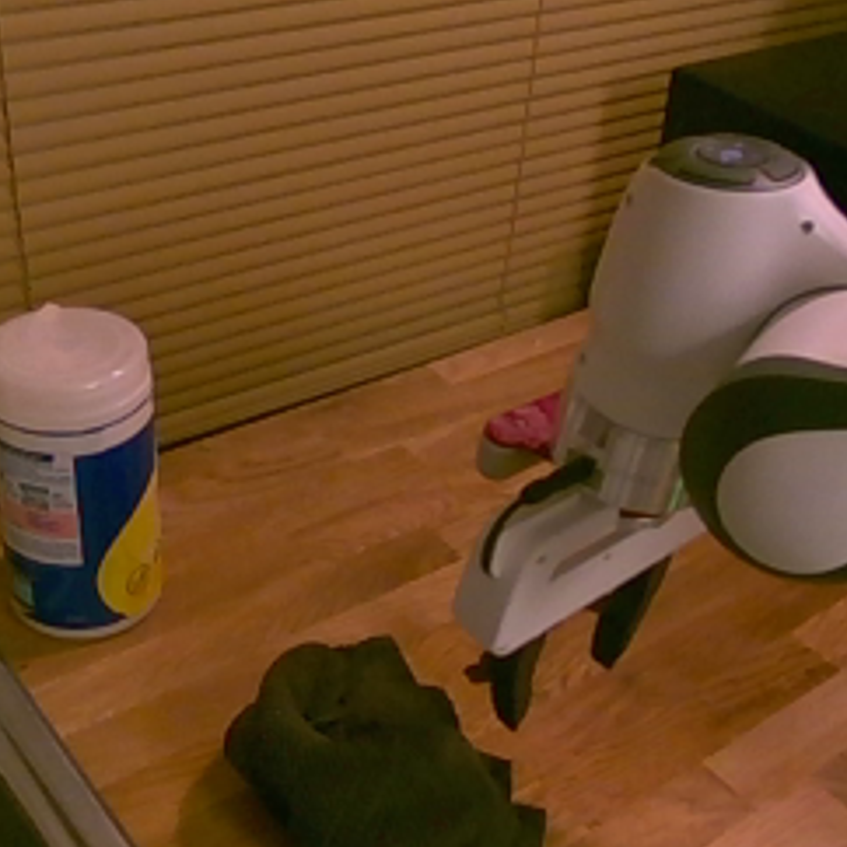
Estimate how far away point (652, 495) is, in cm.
68.6
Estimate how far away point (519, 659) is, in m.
0.750
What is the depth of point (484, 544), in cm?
68.4
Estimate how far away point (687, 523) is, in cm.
78.1
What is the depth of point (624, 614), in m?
0.825
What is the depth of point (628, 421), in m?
0.666
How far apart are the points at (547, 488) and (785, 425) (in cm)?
15.9
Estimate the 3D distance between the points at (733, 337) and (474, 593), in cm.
17.9
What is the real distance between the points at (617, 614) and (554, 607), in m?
0.123
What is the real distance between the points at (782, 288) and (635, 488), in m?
0.123
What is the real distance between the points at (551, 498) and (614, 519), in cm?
4.4
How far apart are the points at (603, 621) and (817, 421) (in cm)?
32.9
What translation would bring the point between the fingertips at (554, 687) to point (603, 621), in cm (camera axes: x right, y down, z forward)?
3.0, -3.7, 1.3
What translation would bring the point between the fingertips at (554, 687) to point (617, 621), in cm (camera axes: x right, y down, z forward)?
3.8, -3.9, 0.4
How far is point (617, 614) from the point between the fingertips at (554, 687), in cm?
5.7
